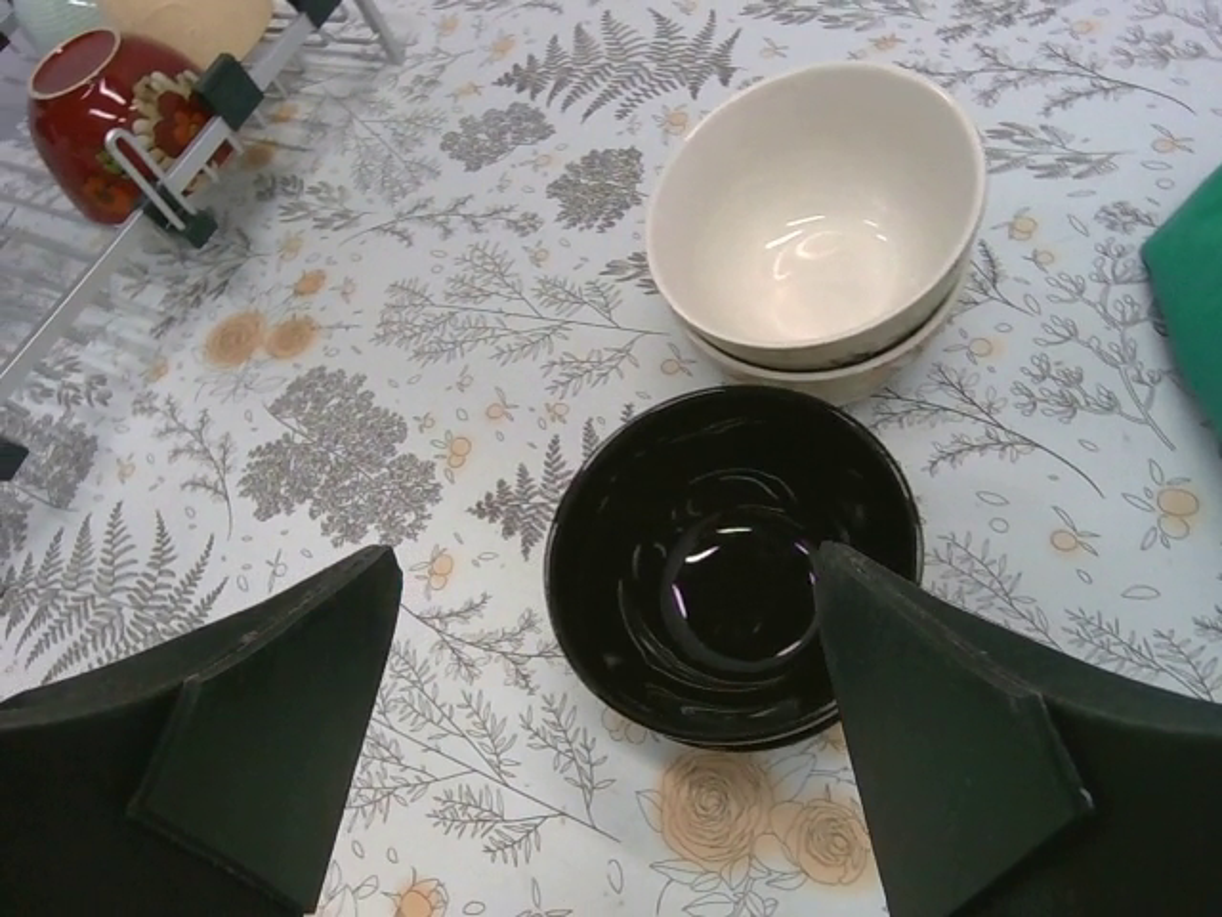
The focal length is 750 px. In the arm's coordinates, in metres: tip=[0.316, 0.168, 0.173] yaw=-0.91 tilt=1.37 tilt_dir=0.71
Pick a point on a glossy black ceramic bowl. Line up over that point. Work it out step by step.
Glossy black ceramic bowl: pixel (690, 526)
Going straight down, the gripper lands at: (692, 681)
Gap right in the picture: about 0.002 m
Gap up in the picture: about 0.056 m
Picture right, in the arm's axes = (cos(yaw), sin(yaw)) = (cos(-0.91), sin(-0.91)) = (0.614, -0.790)
Picture up, in the arm's axes = (-sin(yaw), cos(yaw)) = (0.790, 0.614)
Move = gap right * picture right + gap up * picture up = 0.002 * (0.614, -0.790) + 0.056 * (0.790, 0.614) = (0.045, 0.033) m
Target = tip + move = (0.316, 0.168) + (0.045, 0.033) = (0.361, 0.201) m
Distance to move = sqrt(0.045^2 + 0.033^2) = 0.056 m
Lined up already (within 0.02 m)? 0.056 >= 0.02, so no
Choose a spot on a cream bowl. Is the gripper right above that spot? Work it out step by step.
Cream bowl: pixel (816, 209)
Going straight down, the gripper lands at: (692, 681)
Gap right in the picture: about 0.062 m
Gap up in the picture: about 0.184 m
Picture right, in the arm's axes = (cos(yaw), sin(yaw)) = (cos(-0.91), sin(-0.91)) = (0.614, -0.790)
Picture up, in the arm's axes = (-sin(yaw), cos(yaw)) = (0.790, 0.614)
Move = gap right * picture right + gap up * picture up = 0.062 * (0.614, -0.790) + 0.184 * (0.790, 0.614) = (0.183, 0.064) m
Target = tip + move = (0.316, 0.168) + (0.183, 0.064) = (0.499, 0.232) m
Distance to move = sqrt(0.183^2 + 0.064^2) = 0.194 m
Lined up (within 0.02 m)? 0.194 >= 0.02, so no
